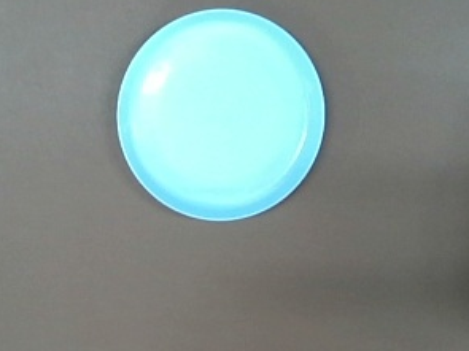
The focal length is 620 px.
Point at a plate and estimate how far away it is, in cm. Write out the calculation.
Position in the image: (220, 110)
Edges: (220, 10), (220, 219)
Span in pixels = 219 − 10 = 209 px
Actual span ≈ 18.4 cm
Depth = focal length × actual span ÷ span in pixels = 620 × 18.4 ÷ 209 = 54.6 cm
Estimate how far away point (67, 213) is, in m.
0.590
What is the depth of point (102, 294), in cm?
60.8
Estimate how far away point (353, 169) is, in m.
0.573
